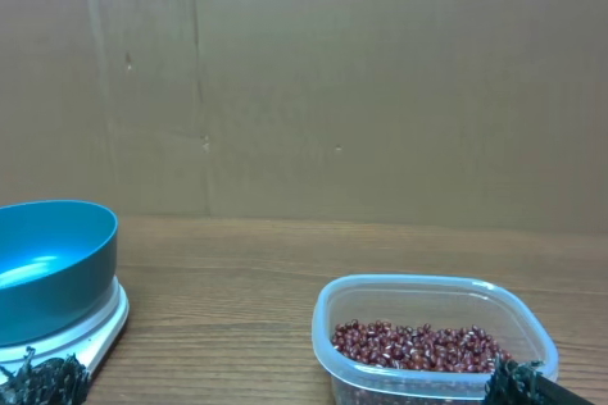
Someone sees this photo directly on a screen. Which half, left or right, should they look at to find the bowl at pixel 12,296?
Left
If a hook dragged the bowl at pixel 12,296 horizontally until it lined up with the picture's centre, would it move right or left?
Right
